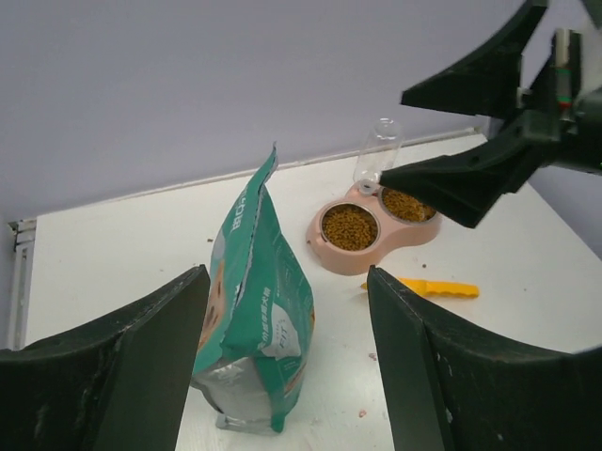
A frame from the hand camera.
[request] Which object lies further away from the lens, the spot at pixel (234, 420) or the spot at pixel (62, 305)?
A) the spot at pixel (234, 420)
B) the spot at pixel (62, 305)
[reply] B
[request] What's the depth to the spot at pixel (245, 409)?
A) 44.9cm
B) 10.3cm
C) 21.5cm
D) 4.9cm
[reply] A
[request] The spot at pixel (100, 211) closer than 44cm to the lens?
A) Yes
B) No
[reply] B
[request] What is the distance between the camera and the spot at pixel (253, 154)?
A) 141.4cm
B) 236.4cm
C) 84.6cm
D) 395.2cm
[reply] C
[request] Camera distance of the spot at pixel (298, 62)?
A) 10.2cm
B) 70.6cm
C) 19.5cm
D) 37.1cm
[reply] B
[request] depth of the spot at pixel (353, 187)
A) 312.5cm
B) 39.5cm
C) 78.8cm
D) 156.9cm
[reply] C
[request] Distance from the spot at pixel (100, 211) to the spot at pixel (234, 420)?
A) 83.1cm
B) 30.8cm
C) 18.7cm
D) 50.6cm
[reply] D
